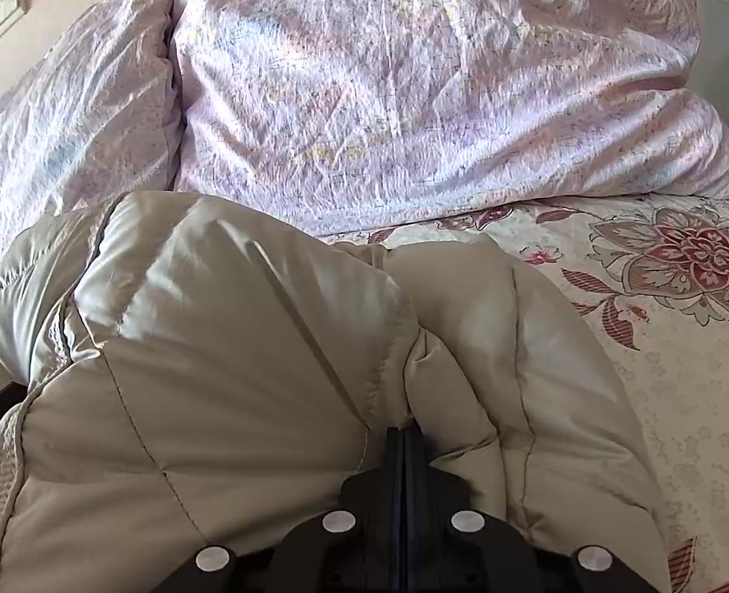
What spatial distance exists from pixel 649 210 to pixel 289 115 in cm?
31.1

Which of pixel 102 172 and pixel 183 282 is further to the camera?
pixel 102 172

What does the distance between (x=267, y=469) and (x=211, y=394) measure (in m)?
0.025

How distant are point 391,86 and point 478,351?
249mm

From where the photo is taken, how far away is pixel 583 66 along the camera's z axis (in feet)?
0.851

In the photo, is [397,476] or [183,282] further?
[183,282]

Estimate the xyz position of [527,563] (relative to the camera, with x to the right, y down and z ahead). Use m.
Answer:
(0.028, 0.047, 0.056)

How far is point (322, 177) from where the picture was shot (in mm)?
324

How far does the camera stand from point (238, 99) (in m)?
0.316

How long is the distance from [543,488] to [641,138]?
1.038 feet

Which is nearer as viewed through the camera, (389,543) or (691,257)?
(389,543)

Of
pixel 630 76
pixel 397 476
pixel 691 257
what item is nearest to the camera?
pixel 397 476

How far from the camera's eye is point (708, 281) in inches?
7.79

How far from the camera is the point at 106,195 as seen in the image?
1.118 ft

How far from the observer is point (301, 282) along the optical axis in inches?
4.59

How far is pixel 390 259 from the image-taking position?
0.452 feet

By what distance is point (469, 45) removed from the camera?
26.2 cm

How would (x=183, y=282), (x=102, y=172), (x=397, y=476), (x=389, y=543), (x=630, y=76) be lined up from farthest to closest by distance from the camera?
(x=102, y=172), (x=630, y=76), (x=183, y=282), (x=397, y=476), (x=389, y=543)

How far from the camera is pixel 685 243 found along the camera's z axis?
9.25 inches

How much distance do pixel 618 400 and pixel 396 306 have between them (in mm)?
71

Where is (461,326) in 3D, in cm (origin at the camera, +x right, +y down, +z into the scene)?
(2.9, 0.9, 11.9)

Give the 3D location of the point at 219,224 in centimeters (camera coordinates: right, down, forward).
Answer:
(-4.5, -2.3, 12.1)

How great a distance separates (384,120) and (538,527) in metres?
0.297
